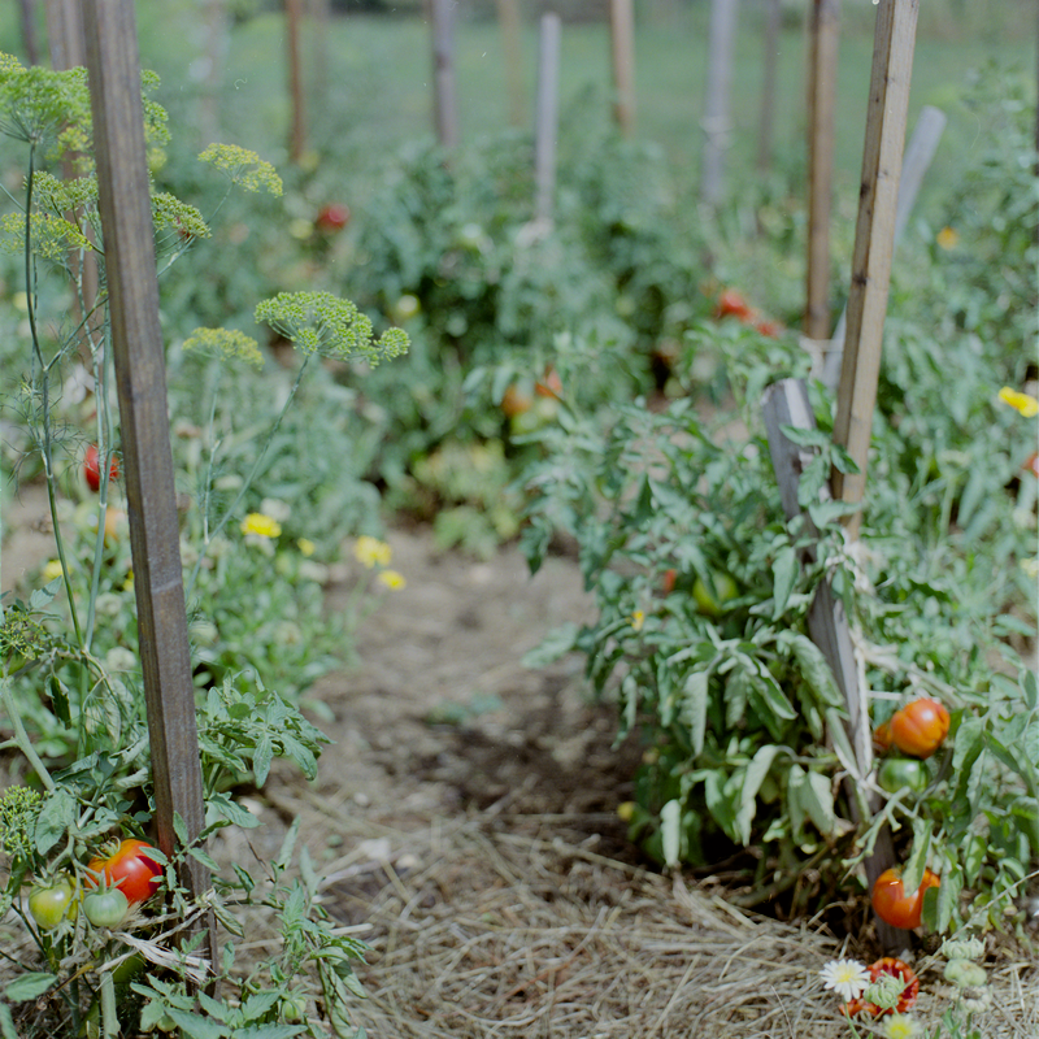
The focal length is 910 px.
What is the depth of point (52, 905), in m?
0.966
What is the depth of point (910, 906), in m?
1.256
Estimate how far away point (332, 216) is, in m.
3.438
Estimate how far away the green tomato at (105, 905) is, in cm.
95.1
